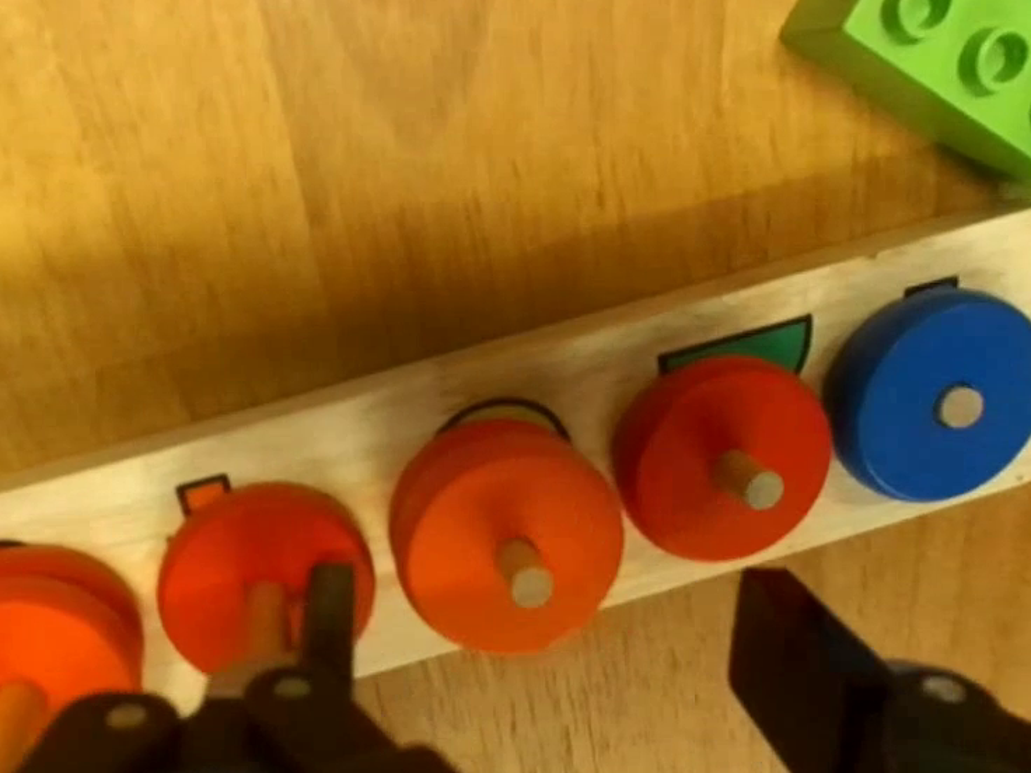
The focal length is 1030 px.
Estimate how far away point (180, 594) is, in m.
0.166
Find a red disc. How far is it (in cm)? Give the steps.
Position in the image: (219, 566)
Endpoints: (157, 602), (364, 538)
Size in pixels = √((364 - 157)² + (602 - 538)²) = 217 px
True size ≈ 3.5 cm
Distance from the camera = focal length × true size / size in pixels = 1030 × 3.5 / 217 = 16.6 cm
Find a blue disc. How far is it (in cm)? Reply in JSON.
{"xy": [939, 411], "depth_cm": 16.7}
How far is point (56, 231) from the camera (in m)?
0.165
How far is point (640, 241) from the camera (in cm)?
17.9
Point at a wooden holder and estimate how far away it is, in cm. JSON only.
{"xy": [360, 437], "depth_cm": 17.1}
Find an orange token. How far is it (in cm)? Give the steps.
Position in the image: (506, 517)
Endpoints: (421, 451), (584, 622)
Size in pixels = √((584 - 421)² + (622 - 451)²) = 236 px
True size ≈ 3.8 cm
Distance from the camera = focal length × true size / size in pixels = 1030 × 3.8 / 236 = 16.6 cm
